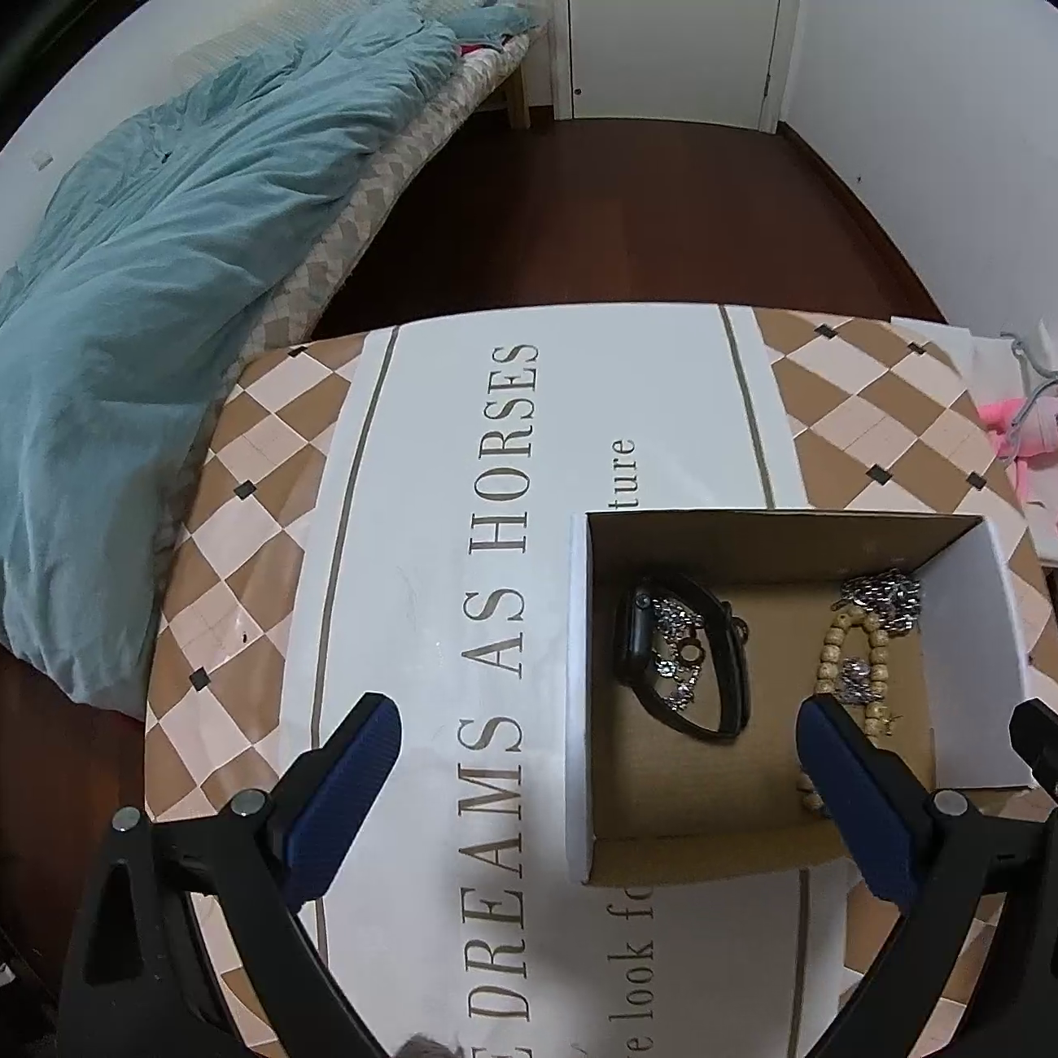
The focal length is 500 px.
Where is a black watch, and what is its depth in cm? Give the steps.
Location: (686, 660)
Edges: (682, 574), (682, 732)
Apparent span = 732 - 574 = 158 px
True span ≈ 6.6 cm
Depth = focal length · true span / apparent span = 500 · 6.6 / 158 = 20.9 cm
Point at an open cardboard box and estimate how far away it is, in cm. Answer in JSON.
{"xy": [580, 692], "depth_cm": 14.1}
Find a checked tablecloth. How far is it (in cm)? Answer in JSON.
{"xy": [265, 487], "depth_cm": 25.2}
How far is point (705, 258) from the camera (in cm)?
100.3
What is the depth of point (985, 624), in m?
0.162
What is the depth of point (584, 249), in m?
1.010
